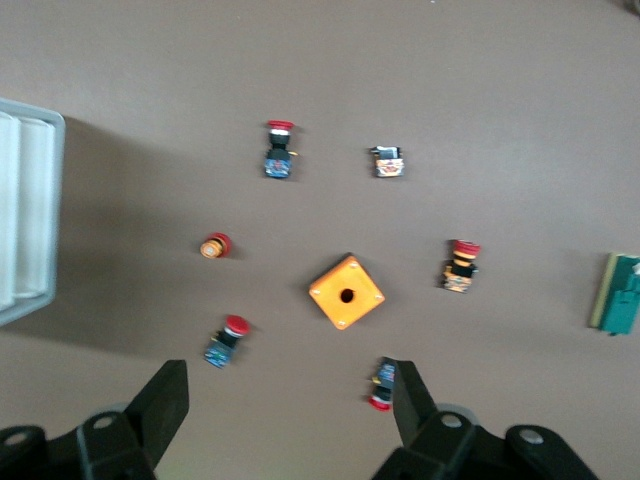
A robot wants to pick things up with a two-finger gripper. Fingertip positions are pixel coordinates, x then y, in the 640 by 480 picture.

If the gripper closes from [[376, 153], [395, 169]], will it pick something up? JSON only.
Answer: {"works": false, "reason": "too_narrow"}

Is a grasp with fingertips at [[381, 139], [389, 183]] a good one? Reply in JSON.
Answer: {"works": true}

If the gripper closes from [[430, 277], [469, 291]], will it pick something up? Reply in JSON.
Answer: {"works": true}

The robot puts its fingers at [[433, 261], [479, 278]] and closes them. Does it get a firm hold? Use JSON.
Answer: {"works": true}

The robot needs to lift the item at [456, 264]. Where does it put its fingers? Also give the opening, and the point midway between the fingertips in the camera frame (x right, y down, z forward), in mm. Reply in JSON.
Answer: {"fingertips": [[438, 255], [479, 274]], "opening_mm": 72, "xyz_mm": [209, 32, 592]}

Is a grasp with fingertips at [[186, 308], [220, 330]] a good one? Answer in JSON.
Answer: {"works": false, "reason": "finger_hits_object"}

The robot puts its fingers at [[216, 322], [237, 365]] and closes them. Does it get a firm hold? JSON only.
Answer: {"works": true}

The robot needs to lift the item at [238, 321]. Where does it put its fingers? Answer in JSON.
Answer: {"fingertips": [[211, 329], [242, 347]]}

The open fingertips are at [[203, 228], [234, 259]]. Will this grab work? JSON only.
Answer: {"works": true}

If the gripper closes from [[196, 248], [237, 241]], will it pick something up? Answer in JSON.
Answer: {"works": true}

